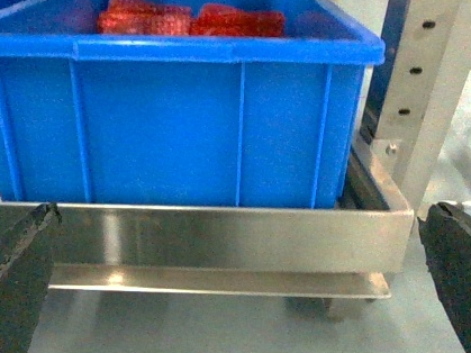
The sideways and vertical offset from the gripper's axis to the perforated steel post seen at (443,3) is 21.4 cm to the right and 5.1 cm down.
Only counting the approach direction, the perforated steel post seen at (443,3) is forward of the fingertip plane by 34.2 cm.
